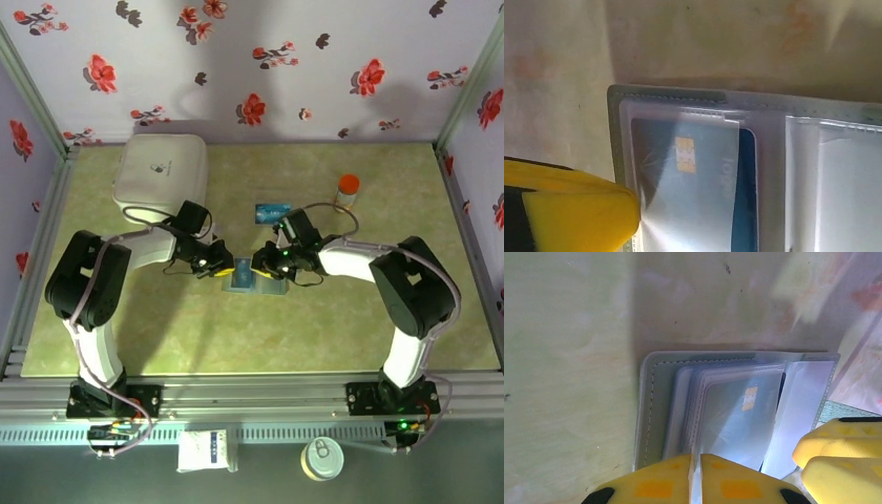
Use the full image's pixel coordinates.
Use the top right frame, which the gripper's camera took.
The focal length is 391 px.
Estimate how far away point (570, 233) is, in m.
0.12
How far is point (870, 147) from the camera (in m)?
0.08
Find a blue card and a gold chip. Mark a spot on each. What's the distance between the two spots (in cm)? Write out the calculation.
Blue card: at (745, 249), depth ≈ 11.3 cm
Gold chip: at (684, 154), depth ≈ 12.2 cm
Gap in the image plane ≈ 3.3 cm
Depth gap = 12.2 - 11.3 = 0.9 cm
Total distance = sqrt(gap in the image plane^2 + depth gap^2) = sqrt(3.3^2 + 0.9^2) = 3.4 cm
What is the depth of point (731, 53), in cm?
11.2
